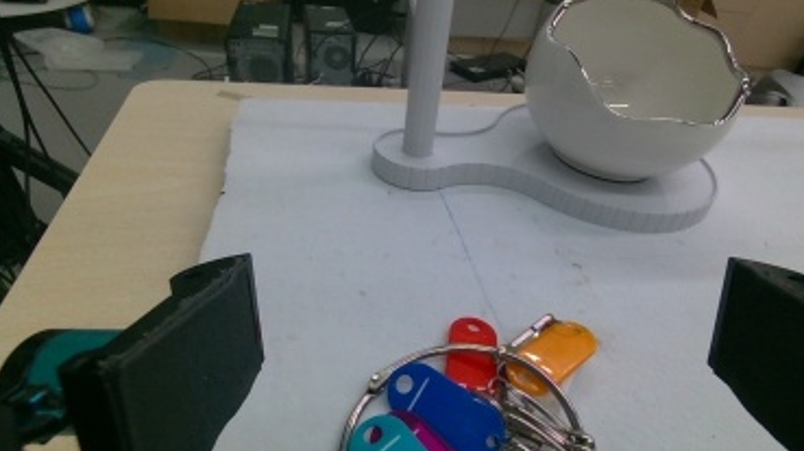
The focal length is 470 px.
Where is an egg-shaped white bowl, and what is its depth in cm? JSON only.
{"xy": [639, 81], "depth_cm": 35.3}
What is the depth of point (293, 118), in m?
0.36
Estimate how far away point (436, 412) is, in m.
0.18
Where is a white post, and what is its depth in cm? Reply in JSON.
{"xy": [432, 9], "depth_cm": 25.6}
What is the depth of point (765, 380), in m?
0.08
